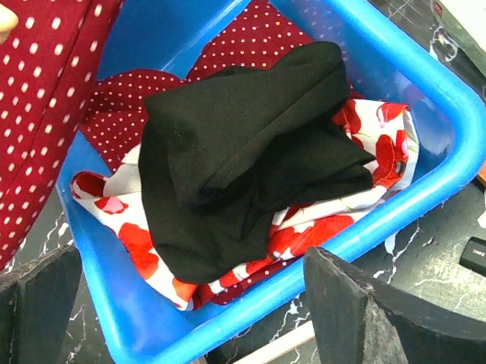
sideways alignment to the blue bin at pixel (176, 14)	2.8 cm left
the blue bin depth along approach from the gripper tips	39.9 cm
